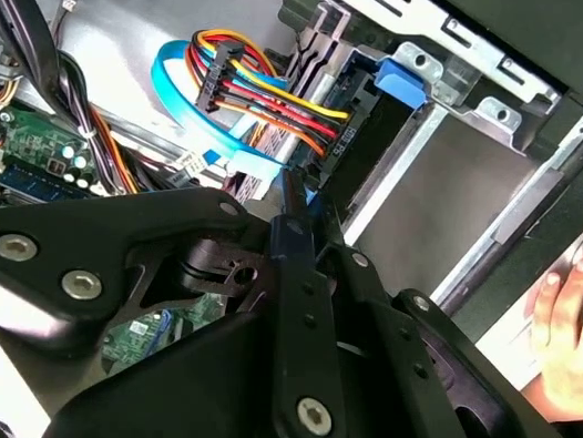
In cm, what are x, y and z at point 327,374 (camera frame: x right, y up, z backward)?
(0.6, -2.6, -7.3)

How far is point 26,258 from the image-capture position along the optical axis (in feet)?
0.22

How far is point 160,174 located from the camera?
25.8 cm

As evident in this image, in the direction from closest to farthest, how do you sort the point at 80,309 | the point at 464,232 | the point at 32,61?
the point at 80,309
the point at 32,61
the point at 464,232

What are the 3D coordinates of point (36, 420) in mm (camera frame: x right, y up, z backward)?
(-37, -29, -60)

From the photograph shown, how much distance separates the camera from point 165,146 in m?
0.31

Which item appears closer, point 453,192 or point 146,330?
point 453,192

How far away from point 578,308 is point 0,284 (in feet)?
1.39

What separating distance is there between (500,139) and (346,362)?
4.67 inches

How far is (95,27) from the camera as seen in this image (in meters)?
0.27

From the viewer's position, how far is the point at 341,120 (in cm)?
15.4

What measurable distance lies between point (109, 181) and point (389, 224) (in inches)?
6.82

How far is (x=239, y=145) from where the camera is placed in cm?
16.0

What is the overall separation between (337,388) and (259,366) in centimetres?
1.4

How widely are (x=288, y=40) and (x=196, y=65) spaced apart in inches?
5.55

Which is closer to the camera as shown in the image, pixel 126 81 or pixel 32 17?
pixel 32 17

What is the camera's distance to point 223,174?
0.28 meters

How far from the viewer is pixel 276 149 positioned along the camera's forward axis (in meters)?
0.18

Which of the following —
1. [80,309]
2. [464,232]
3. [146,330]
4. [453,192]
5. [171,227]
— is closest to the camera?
[80,309]

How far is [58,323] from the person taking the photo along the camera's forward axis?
6.2 cm

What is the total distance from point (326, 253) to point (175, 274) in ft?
0.14

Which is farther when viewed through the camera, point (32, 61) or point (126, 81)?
point (126, 81)

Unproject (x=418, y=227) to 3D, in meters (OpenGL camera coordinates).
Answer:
(0.070, -0.005, -0.247)
